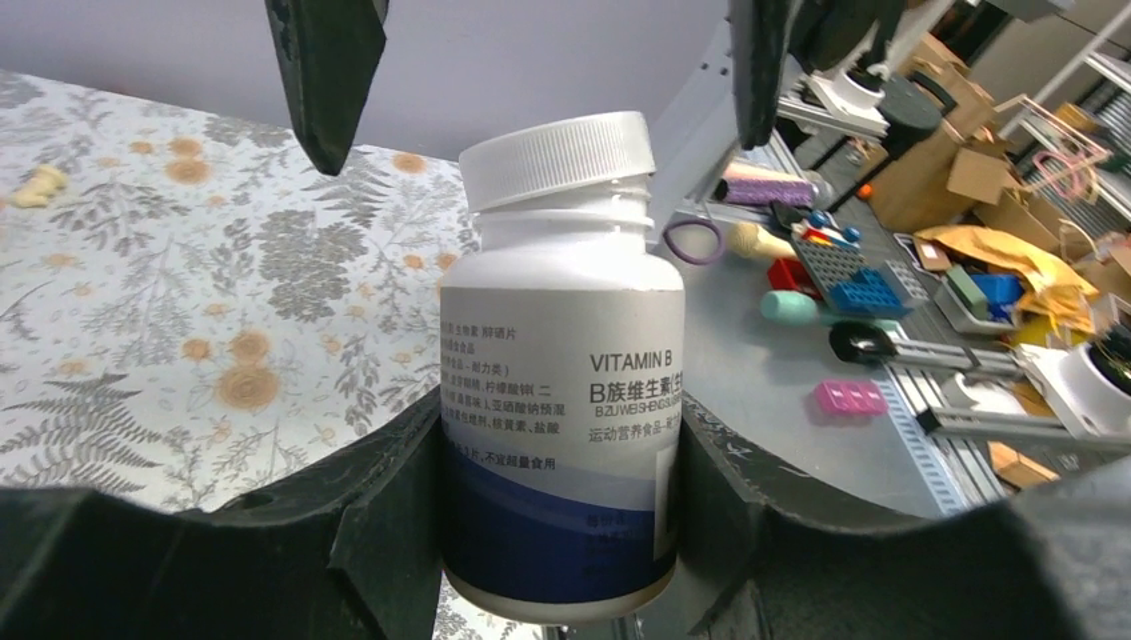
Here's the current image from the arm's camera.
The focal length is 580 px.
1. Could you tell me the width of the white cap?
The white cap: about 12 mm.
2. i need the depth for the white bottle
96 mm.
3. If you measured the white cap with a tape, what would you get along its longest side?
36 mm end to end.
